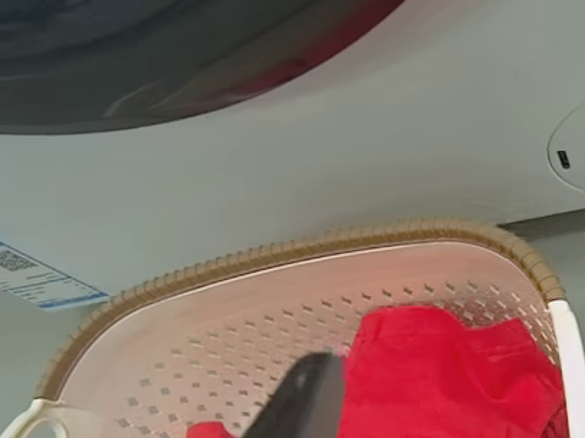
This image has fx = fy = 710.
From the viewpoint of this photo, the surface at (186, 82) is 32 centimeters away.
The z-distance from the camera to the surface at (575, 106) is 36 centimeters.
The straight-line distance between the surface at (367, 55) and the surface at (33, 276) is 33 centimeters.
